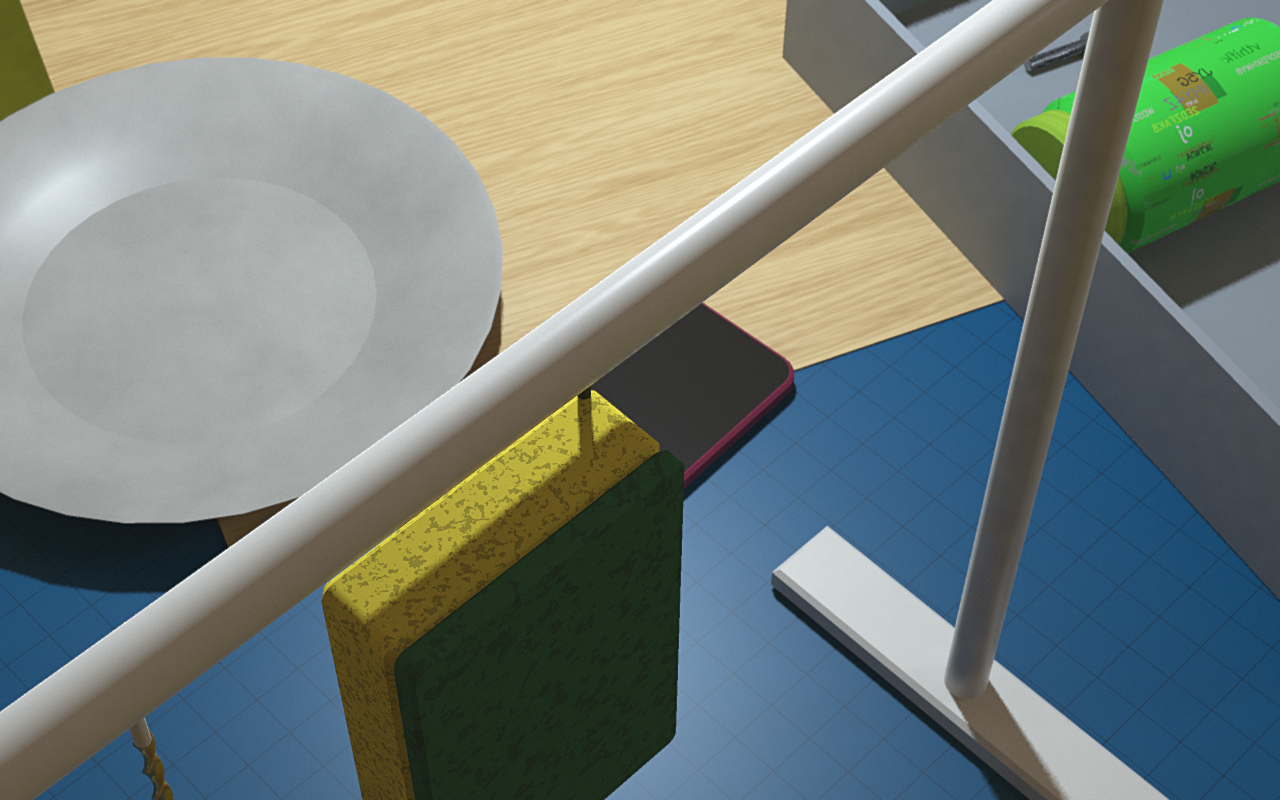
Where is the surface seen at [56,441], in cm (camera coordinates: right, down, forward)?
(-22.4, 1.6, 82.9)

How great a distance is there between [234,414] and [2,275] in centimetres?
12.3

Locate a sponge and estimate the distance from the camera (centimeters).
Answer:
[520,622], 41.4 centimeters

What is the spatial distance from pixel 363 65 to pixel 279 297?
144 millimetres

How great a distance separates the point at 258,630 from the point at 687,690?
0.404 m

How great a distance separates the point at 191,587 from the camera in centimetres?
37.8

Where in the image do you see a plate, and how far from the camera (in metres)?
(226, 285), 0.886 metres

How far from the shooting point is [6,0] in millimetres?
2273

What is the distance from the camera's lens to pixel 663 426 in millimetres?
837

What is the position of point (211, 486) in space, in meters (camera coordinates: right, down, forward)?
(-0.160, 0.032, 0.807)

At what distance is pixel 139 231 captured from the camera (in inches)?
35.60

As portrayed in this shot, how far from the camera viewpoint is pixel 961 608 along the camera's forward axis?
0.725m

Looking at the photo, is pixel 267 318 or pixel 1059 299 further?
pixel 267 318

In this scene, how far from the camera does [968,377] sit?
2.839 feet

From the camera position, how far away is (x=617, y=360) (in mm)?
421

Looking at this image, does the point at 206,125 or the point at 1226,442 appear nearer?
the point at 1226,442

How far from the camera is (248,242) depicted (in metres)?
0.901

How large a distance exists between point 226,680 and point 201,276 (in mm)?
192
